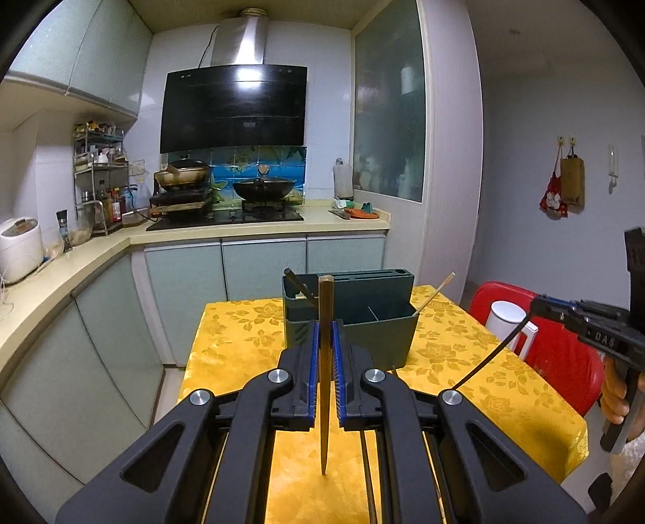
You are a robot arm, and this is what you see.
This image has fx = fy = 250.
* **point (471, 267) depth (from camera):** 221.5 cm.
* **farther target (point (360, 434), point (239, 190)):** Point (239, 190).
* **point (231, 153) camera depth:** 132.4 cm.
